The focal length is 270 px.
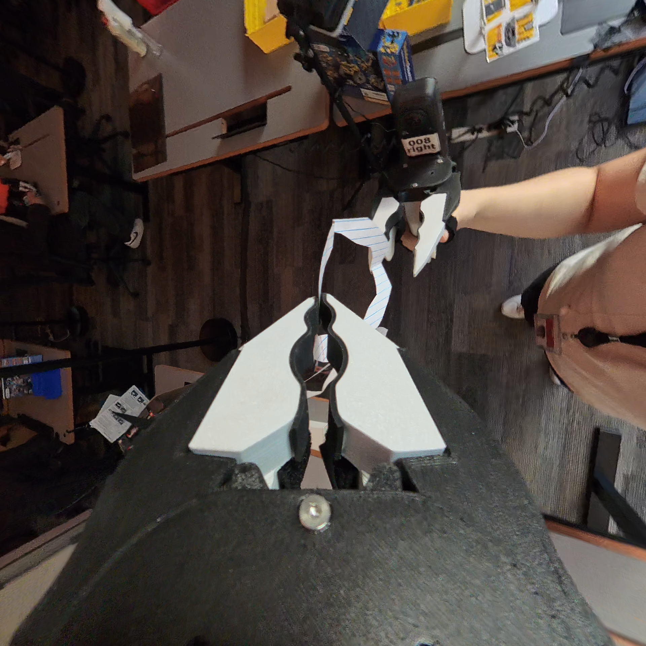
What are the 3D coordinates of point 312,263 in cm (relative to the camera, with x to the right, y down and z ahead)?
(-7.7, -41.7, 190.5)

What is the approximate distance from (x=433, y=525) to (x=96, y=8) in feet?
16.047

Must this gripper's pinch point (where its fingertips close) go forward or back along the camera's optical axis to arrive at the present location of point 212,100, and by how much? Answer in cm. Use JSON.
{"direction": "forward", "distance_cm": 107.8}

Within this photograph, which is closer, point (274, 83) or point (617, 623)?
point (617, 623)

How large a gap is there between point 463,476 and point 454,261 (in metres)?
1.667

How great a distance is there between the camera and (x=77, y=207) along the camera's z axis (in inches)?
86.57

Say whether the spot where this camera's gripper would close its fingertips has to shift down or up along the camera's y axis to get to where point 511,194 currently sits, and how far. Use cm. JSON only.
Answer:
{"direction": "up", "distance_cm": 17.7}

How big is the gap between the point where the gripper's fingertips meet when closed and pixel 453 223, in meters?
0.276

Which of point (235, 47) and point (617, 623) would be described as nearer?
point (617, 623)

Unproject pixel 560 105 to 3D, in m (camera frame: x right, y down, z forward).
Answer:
(1.113, -1.021, 1.273)

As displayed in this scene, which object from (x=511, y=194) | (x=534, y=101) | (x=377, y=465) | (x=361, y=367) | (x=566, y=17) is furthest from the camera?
(x=534, y=101)

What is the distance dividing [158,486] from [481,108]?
6.372 ft

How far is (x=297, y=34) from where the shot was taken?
27.08 inches

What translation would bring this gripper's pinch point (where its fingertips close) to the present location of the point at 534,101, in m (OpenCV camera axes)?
(1.021, -1.054, 1.156)

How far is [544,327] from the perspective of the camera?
58.0cm

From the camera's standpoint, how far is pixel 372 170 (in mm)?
1591

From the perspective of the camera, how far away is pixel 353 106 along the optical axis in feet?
3.346

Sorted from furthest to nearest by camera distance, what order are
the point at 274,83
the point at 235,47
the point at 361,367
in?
the point at 235,47
the point at 274,83
the point at 361,367

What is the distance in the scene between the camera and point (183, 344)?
195.4 cm

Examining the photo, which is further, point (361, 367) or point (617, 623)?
point (617, 623)

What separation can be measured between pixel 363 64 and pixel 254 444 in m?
1.127

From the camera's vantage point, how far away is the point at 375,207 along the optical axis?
33.3 cm

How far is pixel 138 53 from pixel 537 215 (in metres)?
2.083

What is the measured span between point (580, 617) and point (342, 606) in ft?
0.120

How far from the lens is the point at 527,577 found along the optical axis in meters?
0.043

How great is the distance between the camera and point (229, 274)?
2.239 meters

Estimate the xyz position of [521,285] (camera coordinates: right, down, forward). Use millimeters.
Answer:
(1021, -195, 1395)
